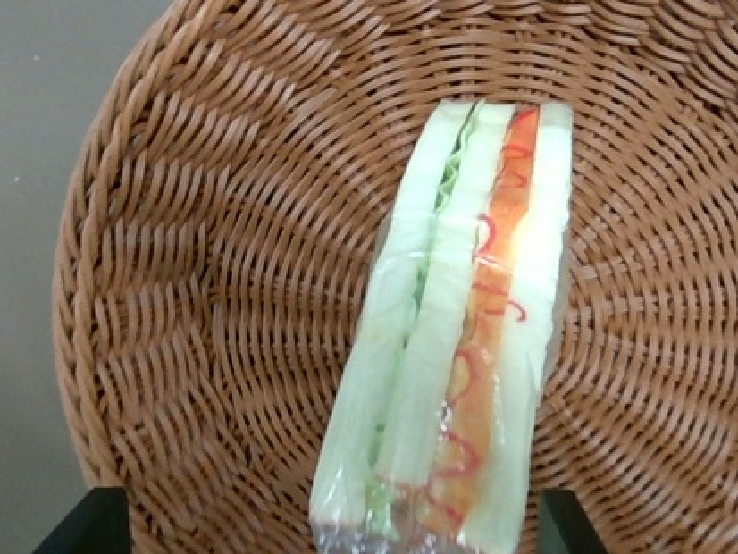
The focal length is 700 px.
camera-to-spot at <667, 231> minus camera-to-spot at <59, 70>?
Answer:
-40 millimetres
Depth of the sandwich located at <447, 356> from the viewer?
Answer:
169 millimetres
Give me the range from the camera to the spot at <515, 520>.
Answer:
154 millimetres
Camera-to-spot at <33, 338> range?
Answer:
298 millimetres
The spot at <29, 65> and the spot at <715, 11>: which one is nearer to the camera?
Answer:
the spot at <715, 11>
